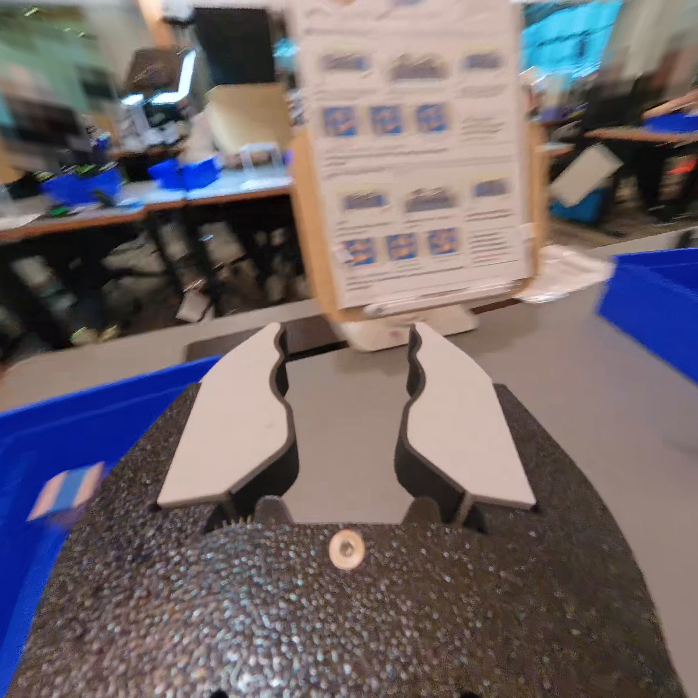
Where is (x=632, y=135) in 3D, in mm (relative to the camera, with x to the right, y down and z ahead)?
(2242, -1691, 2314)

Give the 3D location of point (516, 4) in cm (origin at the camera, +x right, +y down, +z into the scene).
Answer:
(20.7, -42.5, 36.2)

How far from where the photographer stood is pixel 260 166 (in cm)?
152.4

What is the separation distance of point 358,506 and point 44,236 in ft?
6.01

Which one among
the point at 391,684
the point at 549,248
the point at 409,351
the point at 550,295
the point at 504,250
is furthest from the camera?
the point at 549,248

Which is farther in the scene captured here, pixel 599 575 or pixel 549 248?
pixel 549 248

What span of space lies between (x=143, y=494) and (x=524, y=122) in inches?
21.15

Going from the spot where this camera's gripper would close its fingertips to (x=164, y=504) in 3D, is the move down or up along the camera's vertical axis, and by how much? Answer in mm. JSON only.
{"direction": "down", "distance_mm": 42}

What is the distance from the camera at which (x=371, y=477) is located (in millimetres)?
313

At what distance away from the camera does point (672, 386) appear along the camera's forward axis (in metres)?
0.39

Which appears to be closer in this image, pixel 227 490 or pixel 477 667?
pixel 477 667

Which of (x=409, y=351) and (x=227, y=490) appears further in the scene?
(x=409, y=351)

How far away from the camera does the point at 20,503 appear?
26.6cm

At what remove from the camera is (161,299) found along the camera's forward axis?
2.13 m

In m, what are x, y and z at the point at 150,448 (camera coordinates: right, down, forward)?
(-0.048, 0.024, 0.071)

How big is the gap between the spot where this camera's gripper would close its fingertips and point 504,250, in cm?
36.6

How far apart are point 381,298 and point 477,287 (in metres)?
0.14

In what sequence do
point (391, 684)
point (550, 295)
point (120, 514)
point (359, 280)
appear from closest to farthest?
point (391, 684), point (120, 514), point (359, 280), point (550, 295)

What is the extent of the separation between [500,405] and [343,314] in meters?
0.31

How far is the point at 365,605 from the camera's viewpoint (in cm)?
4.3

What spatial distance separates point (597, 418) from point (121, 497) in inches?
18.10

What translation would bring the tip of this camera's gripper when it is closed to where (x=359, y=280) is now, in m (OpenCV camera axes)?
(0.014, -0.077, 0.229)

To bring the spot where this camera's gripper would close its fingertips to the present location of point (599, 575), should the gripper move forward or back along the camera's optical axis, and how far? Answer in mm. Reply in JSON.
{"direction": "back", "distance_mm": 94}

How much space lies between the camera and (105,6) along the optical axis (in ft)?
13.65

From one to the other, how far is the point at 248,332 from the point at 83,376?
0.826 ft

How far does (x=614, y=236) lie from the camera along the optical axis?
104.96 inches

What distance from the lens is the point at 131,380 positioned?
295mm
